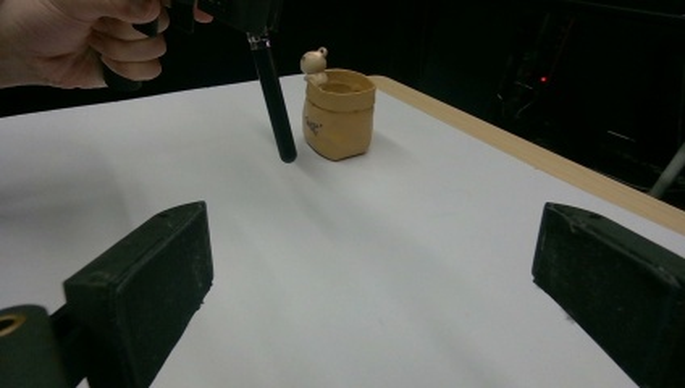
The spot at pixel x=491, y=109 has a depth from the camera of 172.2 cm.
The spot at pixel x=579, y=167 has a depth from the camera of 44.9 cm.
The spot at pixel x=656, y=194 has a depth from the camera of 133.1 cm.
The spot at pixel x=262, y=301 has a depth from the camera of 23.3 cm.
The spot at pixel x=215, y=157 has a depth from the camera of 37.8 cm.
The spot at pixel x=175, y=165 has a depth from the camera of 36.0 cm.
